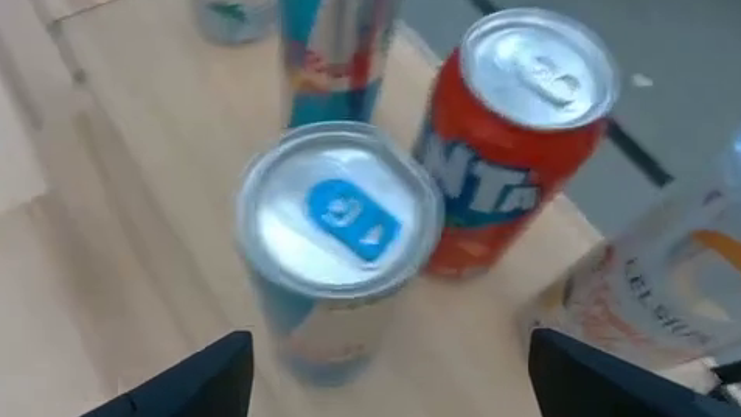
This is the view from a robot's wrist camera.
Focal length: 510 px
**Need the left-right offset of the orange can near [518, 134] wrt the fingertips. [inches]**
1.8 inches right.

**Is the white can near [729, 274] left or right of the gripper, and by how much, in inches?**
3.7 inches right.

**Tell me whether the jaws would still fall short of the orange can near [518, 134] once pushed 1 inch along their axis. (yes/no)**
Yes.

